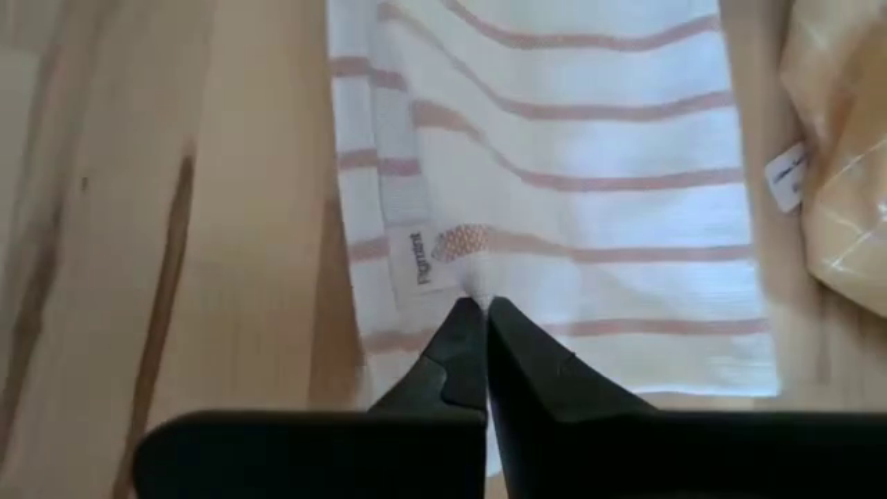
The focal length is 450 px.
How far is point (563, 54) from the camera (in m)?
0.213
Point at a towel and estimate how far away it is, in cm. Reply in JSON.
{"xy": [541, 143], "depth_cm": 20.3}
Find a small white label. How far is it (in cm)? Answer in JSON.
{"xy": [786, 168], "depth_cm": 30.0}
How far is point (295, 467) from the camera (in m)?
0.035
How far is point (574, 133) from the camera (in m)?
0.211
